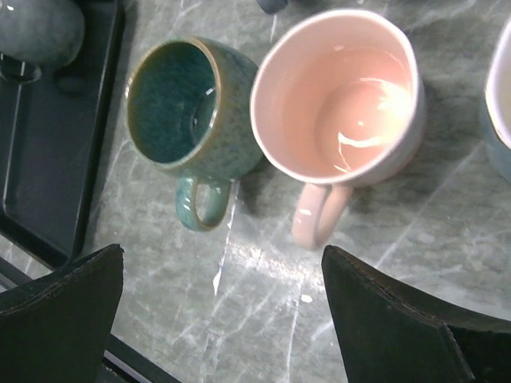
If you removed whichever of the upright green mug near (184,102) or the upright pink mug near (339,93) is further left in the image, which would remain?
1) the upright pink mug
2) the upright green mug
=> 1) the upright pink mug
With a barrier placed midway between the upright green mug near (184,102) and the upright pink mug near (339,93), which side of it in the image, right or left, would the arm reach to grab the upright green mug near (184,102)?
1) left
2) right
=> 1) left
